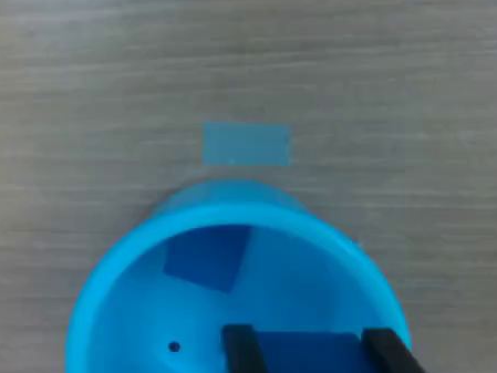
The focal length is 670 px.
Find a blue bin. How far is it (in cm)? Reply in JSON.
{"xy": [230, 252], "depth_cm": 23.6}
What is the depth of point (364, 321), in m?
0.21
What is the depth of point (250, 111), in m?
0.26
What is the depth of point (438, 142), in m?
0.26
